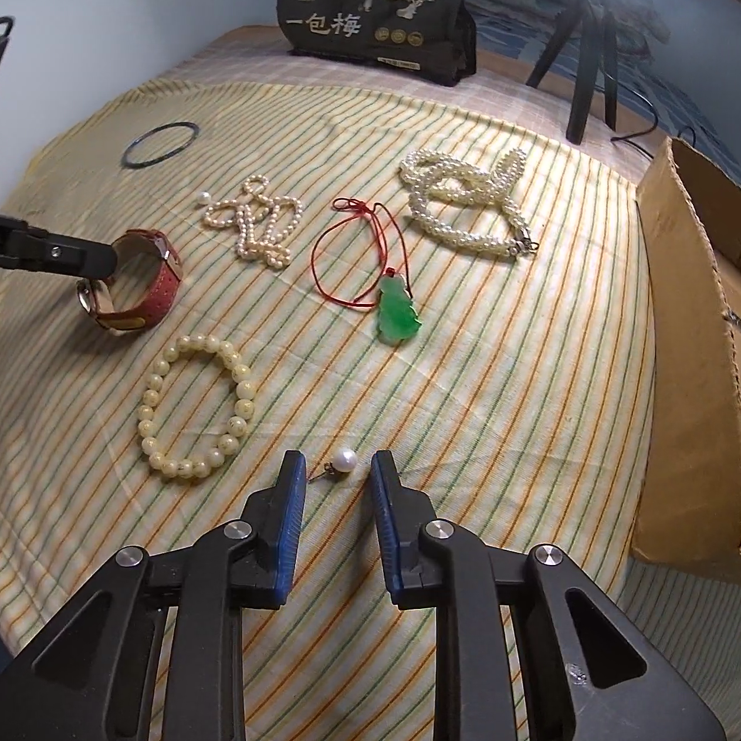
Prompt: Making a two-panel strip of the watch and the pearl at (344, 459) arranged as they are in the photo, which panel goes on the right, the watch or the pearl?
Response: the pearl

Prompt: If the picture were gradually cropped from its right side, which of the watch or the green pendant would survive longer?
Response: the watch

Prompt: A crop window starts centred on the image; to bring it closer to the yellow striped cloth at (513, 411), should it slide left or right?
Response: right

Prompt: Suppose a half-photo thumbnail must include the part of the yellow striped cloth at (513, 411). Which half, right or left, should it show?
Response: right

